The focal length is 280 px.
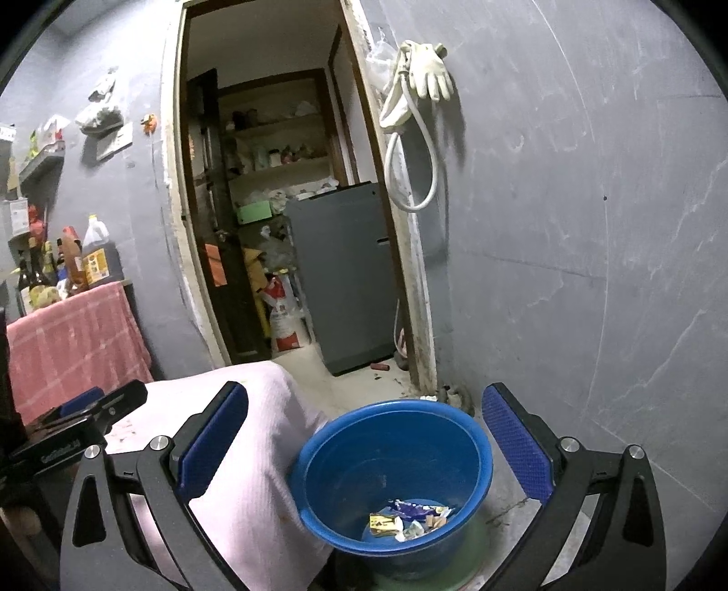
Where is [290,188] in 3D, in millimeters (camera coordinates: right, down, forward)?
(-529, -855, 1916)

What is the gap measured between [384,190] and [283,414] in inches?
30.93

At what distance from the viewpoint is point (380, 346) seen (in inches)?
53.78

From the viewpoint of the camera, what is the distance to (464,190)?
27.53 inches

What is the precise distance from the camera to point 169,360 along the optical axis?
773mm

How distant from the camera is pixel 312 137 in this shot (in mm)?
1846

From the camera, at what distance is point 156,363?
2.489 feet

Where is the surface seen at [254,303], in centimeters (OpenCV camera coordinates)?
(-66.9, 0.2, 165.5)

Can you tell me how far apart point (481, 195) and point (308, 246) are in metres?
0.746

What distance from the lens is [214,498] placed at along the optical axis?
197 mm

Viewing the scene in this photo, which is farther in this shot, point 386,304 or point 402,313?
point 386,304

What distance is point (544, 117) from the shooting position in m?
0.349

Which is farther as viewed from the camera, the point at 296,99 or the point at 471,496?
the point at 296,99

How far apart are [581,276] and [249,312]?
1646 mm

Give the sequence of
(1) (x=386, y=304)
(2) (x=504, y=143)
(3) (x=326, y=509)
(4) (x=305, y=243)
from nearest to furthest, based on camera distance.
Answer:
(3) (x=326, y=509)
(2) (x=504, y=143)
(4) (x=305, y=243)
(1) (x=386, y=304)

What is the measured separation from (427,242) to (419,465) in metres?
0.678

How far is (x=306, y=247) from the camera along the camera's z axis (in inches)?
45.52
